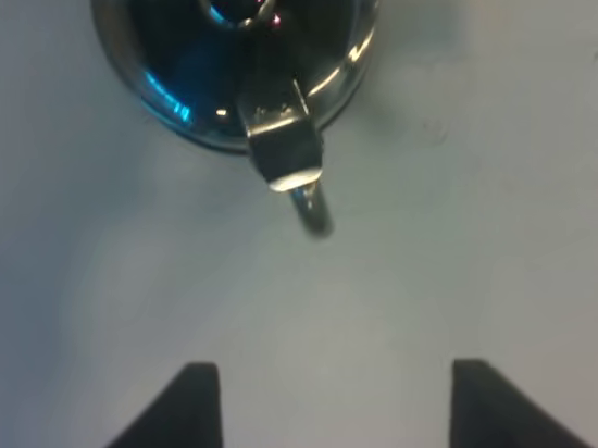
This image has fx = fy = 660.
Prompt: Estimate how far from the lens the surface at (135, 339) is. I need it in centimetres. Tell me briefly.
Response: The range from the camera to the surface at (135, 339) is 26.1 centimetres.

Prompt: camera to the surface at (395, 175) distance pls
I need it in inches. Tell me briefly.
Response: From where the picture was taken, the surface at (395, 175) is about 10.1 inches away.

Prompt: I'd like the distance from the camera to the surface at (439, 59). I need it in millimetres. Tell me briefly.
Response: The surface at (439, 59) sits 251 millimetres from the camera.

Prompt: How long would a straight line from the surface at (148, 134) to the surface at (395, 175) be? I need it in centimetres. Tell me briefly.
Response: The distance from the surface at (148, 134) to the surface at (395, 175) is 9.6 centimetres.

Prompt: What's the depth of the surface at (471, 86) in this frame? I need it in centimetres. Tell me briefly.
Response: The surface at (471, 86) sits 25.3 centimetres from the camera.

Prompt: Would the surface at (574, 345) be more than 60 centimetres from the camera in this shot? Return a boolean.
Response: False

